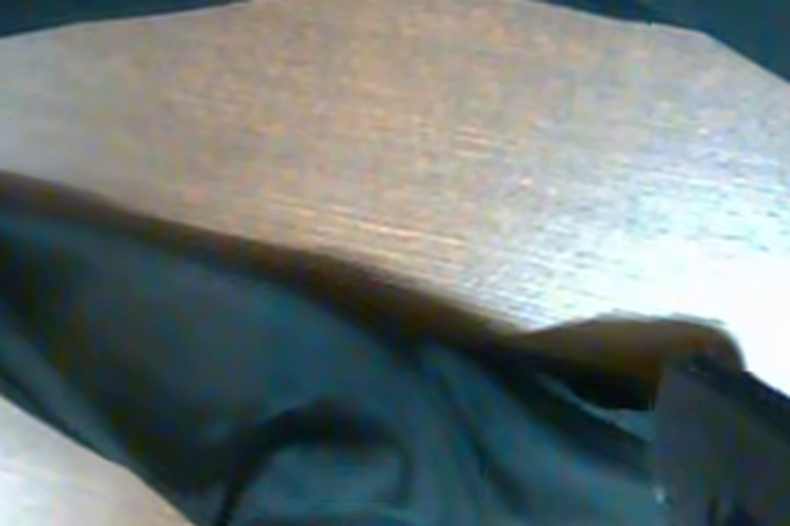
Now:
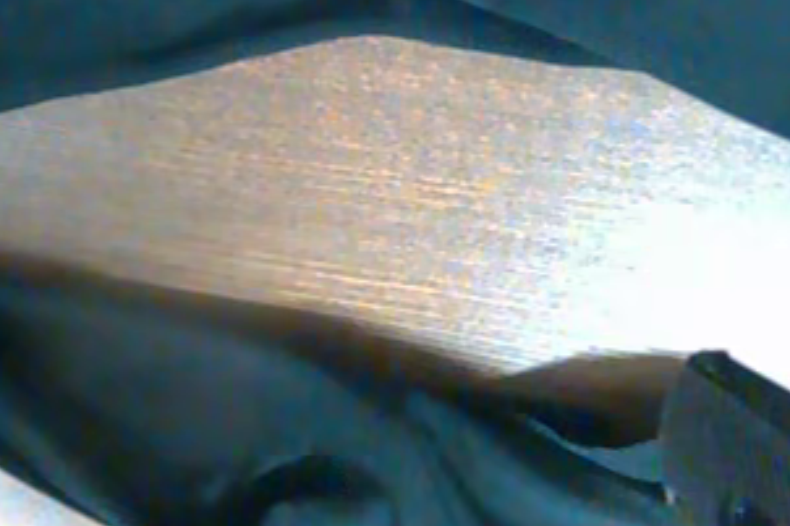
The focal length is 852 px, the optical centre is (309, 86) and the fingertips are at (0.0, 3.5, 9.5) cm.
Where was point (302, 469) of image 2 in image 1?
[311, 415]
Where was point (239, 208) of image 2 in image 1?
[262, 147]
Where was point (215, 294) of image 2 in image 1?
[231, 233]
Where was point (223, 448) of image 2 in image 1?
[231, 390]
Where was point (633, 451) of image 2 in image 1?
[651, 415]
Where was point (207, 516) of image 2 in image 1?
[211, 456]
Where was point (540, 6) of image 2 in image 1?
out of view
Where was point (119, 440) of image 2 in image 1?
[125, 377]
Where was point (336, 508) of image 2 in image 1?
[344, 456]
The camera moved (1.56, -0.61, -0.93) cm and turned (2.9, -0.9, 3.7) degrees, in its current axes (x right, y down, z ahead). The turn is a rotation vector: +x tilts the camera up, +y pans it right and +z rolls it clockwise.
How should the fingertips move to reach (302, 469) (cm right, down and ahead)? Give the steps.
Same point in image 1: (311, 415)
Lens distortion: small
Without the rotation = (311, 415) rotated by (-2.9, 0.9, -3.7) degrees = (348, 464)
Disparity in x = 348 - 302 = 46 px
Pixels from centre = 348 - 309 = 39 px
Depth = (focal length × move right - pixels from centre × move ahead) / disparity = (852 × 1.56 - 39 × (-0.93)) / 46 = (1329.12 - (-36.27)) / 46 = 1365.39 / 46 = 29.7 cm
Right of the camera = (x - centre x) × depth / focal length = (302 - 309) × 29.7 / 852 = -0.2 cm
Down from the camera = (y - centre y) × depth / focal length = (469 - 86) × 29.7 / 852 = 13.4 cm
From the fingertips = (right, down, depth) - fingertips = (-0.2, 13.4, 29.7) - (0.0, 3.5, 9.5) = (-0.2, 9.9, 20.2) cm
Between the fingers? no
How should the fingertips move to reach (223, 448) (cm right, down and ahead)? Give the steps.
Same point in image 1: (231, 390)
Lens distortion: small
Without the rotation = (231, 390) rotated by (-2.9, 0.9, -3.7) degrees = (265, 443)
Disparity in x = 265 - 223 = 42 px
Pixels from centre = 265 - 309 = -44 px
Depth = (focal length × move right - pixels from centre × move ahead) / disparity = (852 × 1.56 - (-44) × (-0.93)) / 42 = (1329.12 - 40.92) / 42 = 1288.2 / 42 = 30.7 cm
Right of the camera = (x - centre x) × depth / focal length = (223 - 309) × 30.7 / 852 = -3.1 cm
Down from the camera = (y - centre y) × depth / focal length = (448 - 86) × 30.7 / 852 = 13.0 cm
From the fingertips = (right, down, depth) - fingertips = (-3.1, 13.0, 30.7) - (0.0, 3.5, 9.5) = (-3.1, 9.5, 21.2) cm
Between the fingers? no
